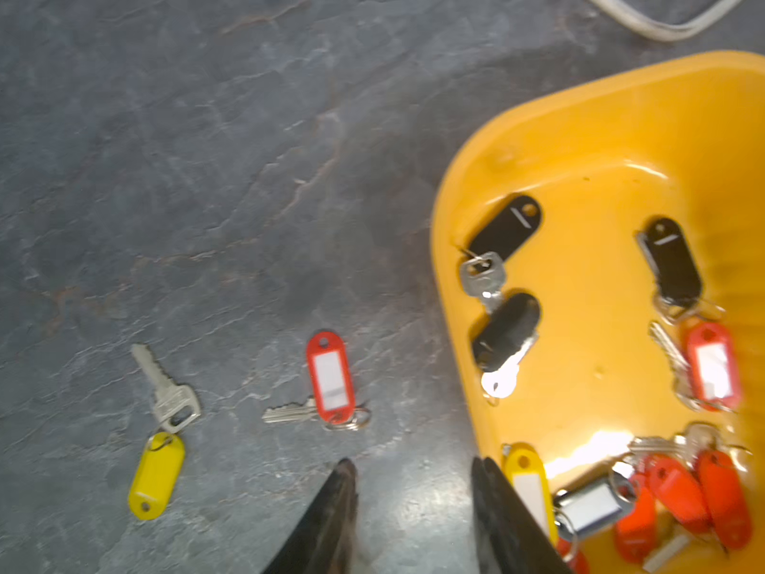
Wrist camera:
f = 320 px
<question>If the image were mistakenly rotated a full 360 degrees, which side of centre would the silver key seen at x=176, y=397 land on, right or left? Answer in JSON.</question>
<answer>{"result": "left"}</answer>
<question>Reading the objects left to right like words in a sentence, does the black-tagged key seen at x=510, y=327 come after or before the silver key seen at x=176, y=397? Answer in JSON.</question>
<answer>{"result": "after"}</answer>
<question>If a horizontal line sweeps up the photo from its bottom edge, which would it touch first, the red-tagged key seen at x=718, y=475 or the black-tagged key seen at x=510, y=327? Answer in JSON.</question>
<answer>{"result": "the red-tagged key"}</answer>
<question>Fill the blank with right or left so the sentence is incorrect for the camera view: 'The gripper is not to the ___ of the red-tagged key seen at x=718, y=475.'
Answer in JSON.</question>
<answer>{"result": "left"}</answer>
<question>Which of the red-tagged key seen at x=718, y=475 or the black-tagged key seen at x=510, y=327 would a wiper moving downward from the image's top border reach sooner? Answer in JSON.</question>
<answer>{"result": "the black-tagged key"}</answer>
<question>Viewed from the camera, which direction does the red-tagged key seen at x=718, y=475 move if it trades places with the black-tagged key seen at x=510, y=327: right or left? Answer in JSON.</question>
<answer>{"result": "left"}</answer>
